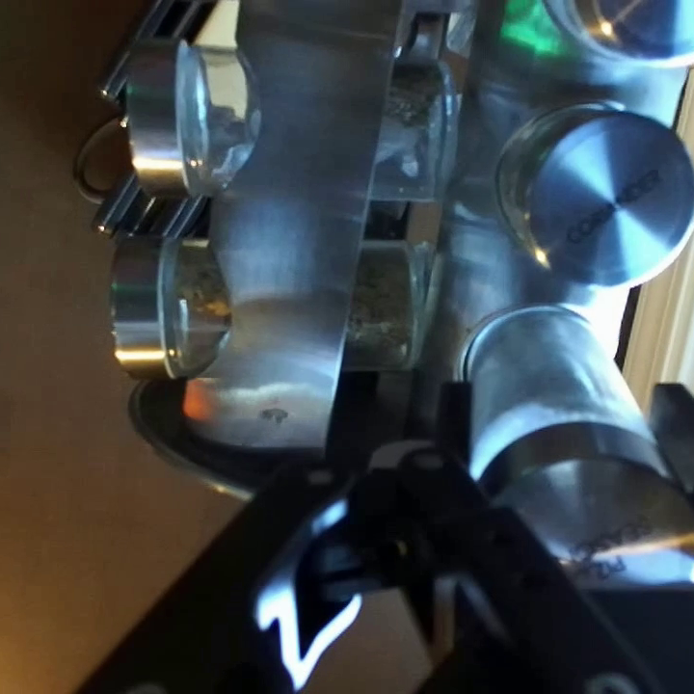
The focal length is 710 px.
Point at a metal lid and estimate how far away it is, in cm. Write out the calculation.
Position in the image: (596, 170)
Edge pixels: (577, 280), (615, 111)
Size in the image = √((615 - 577)² + (280 - 111)²) = 173 px
Actual size ≈ 4.6 cm
Distance = focal length × actual size / size in the image = 710 × 4.6 / 173 = 18.9 cm
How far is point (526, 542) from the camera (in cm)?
9.5
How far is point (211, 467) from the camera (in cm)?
21.3
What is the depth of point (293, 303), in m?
0.226
